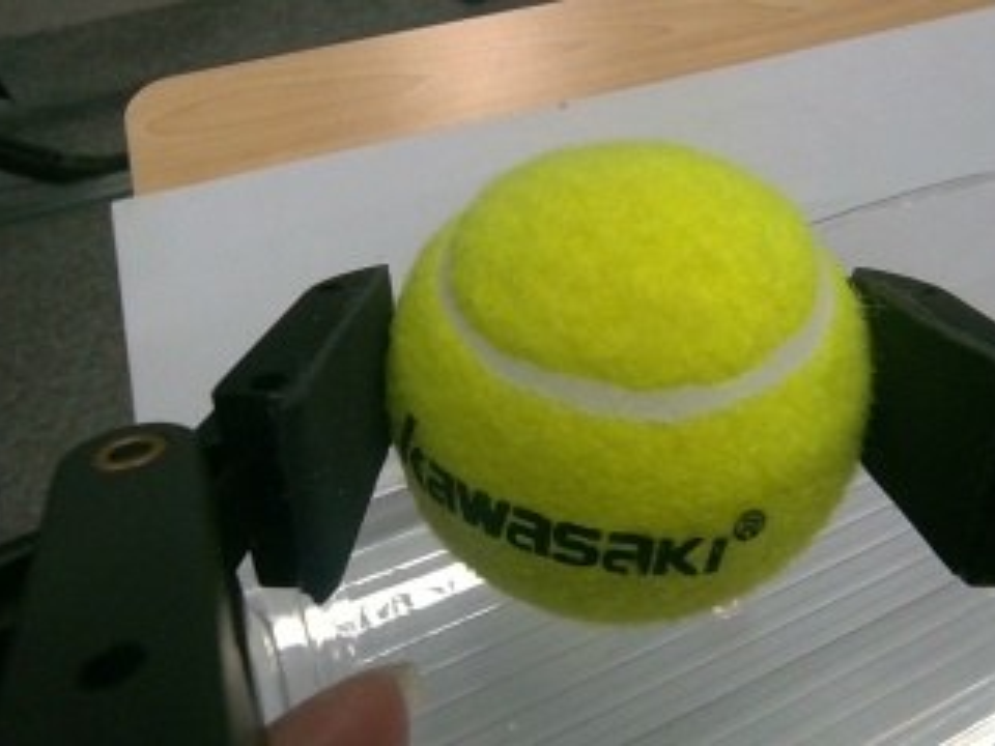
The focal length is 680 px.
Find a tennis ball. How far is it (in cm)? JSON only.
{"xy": [626, 355], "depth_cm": 8.1}
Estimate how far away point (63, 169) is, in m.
1.112
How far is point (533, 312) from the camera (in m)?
0.084
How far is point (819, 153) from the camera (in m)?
0.316
